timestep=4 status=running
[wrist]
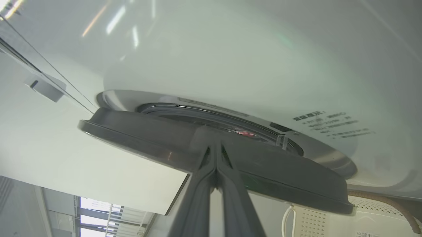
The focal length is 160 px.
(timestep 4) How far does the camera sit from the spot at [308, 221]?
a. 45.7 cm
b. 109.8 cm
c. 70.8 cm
a
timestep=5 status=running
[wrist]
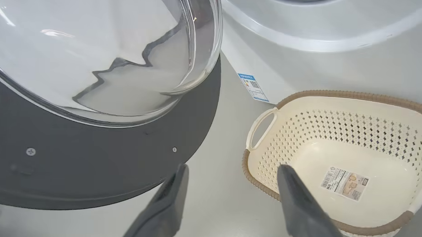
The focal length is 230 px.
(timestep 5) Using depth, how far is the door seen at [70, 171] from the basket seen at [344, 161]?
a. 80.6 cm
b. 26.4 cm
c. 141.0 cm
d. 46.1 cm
d
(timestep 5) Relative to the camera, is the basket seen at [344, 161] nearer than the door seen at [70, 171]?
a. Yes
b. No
b
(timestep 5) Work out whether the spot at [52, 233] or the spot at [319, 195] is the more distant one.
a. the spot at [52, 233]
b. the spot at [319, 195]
a
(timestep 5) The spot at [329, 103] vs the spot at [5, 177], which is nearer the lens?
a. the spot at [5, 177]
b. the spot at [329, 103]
a
